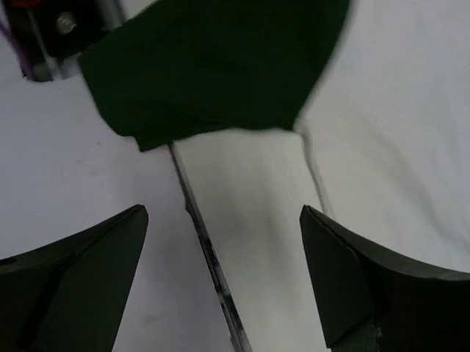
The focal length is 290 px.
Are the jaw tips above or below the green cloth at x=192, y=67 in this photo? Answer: below
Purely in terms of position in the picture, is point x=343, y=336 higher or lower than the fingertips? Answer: lower
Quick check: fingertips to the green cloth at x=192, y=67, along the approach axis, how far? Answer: roughly 5.7 in
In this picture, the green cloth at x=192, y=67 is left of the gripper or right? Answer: left
